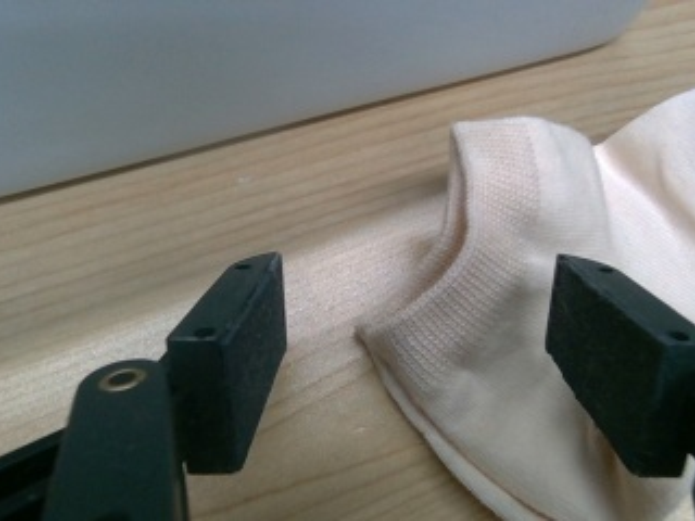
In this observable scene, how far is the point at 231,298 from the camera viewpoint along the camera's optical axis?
0.259 feet

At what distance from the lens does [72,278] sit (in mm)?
121

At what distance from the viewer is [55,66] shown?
0.331 feet

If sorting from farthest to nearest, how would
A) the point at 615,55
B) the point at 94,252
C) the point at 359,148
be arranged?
the point at 615,55 > the point at 359,148 > the point at 94,252

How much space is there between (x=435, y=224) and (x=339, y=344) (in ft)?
0.152

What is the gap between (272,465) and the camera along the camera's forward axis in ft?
0.340

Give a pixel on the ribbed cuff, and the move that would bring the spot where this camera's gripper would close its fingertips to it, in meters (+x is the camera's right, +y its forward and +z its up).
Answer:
(478,315), offset (0.014, -0.006, -0.005)

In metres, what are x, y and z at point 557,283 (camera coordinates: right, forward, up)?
(0.042, 0.092, -0.005)

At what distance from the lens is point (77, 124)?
11.6cm

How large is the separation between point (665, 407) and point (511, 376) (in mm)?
51

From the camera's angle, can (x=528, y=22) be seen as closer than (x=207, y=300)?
No

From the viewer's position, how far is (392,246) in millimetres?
133

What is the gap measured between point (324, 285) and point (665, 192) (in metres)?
0.111

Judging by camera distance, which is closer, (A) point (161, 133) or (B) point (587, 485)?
(B) point (587, 485)

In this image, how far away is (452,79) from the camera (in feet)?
0.527

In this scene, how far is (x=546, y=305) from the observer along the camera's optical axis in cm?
10.1

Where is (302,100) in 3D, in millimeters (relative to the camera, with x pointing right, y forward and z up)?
(-13, 140, 47)
